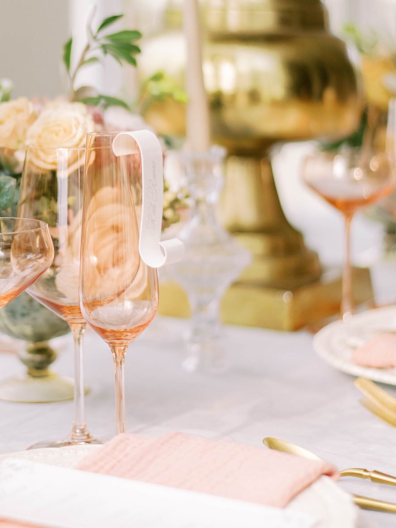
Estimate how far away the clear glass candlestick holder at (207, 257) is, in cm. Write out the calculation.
Opposite edges: (223, 148), (191, 371)
Actual size ≈ 22.4 cm
Size in pixels = √((223 − 191)² + (371 − 148)²) = 225 px
Focal length ≈ 1030 px
Distance = focal length × actual size / size in pixels = 1030 × 22.4 / 225 = 102.5 cm
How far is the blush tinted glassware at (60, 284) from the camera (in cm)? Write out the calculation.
Opposite edges: (50, 149), (61, 445)
Actual size ≈ 20.6 cm
Size in pixels = √((61 − 50)² + (445 − 149)²) = 296 px
Distance = focal length × actual size / size in pixels = 1030 × 20.6 / 296 = 71.7 cm
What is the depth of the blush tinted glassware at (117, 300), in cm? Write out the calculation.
Opposite edges: (121, 132), (119, 432)
Actual size ≈ 19.2 cm
Size in pixels = √((121 − 119)² + (432 − 132)²) = 300 px
Distance = focal length × actual size / size in pixels = 1030 × 19.2 / 300 = 65.9 cm
